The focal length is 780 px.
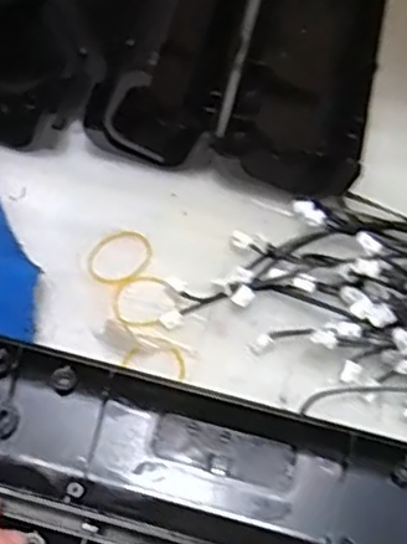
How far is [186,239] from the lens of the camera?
39.8cm

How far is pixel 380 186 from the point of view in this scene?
423 mm

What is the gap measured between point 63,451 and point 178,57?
22.5cm

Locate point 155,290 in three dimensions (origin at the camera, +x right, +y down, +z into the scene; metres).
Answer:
(-0.023, 0.009, 0.381)

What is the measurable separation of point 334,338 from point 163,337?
0.078 m

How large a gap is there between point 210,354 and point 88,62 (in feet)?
0.503

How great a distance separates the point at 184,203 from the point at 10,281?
0.101 meters

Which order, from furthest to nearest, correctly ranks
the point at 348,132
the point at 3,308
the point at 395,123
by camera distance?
the point at 395,123 > the point at 348,132 > the point at 3,308

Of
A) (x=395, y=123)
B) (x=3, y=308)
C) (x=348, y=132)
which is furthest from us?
(x=395, y=123)

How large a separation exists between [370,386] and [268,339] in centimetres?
5.0

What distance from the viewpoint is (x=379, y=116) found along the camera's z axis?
1.468 ft

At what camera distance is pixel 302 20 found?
48.2 cm

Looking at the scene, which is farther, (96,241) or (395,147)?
(395,147)

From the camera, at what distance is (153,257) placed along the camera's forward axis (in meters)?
0.389

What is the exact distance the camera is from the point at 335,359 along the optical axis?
0.367 metres

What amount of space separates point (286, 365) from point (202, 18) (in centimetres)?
20.7

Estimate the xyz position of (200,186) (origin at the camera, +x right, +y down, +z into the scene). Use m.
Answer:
(-0.002, -0.044, 0.417)

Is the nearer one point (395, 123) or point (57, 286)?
point (57, 286)

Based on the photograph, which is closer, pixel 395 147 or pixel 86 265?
pixel 86 265

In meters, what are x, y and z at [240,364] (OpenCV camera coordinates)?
(0.017, 0.043, 0.367)

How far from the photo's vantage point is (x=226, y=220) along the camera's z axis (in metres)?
0.408

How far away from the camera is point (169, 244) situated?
395 millimetres

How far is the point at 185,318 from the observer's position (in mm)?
371
